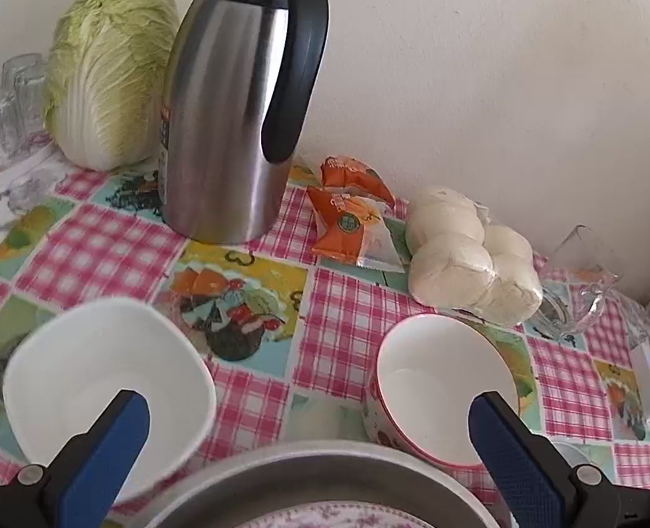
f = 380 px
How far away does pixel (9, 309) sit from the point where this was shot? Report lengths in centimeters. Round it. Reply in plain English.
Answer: The estimated depth of pixel (9, 309) from the camera is 22 cm.
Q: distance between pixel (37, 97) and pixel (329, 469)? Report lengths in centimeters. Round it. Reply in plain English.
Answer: The real-world distance between pixel (37, 97) and pixel (329, 469) is approximately 50 cm.
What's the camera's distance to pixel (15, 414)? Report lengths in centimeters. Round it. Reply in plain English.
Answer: Looking through the camera, pixel (15, 414) is about 13 cm away.
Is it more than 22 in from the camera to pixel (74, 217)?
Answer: no
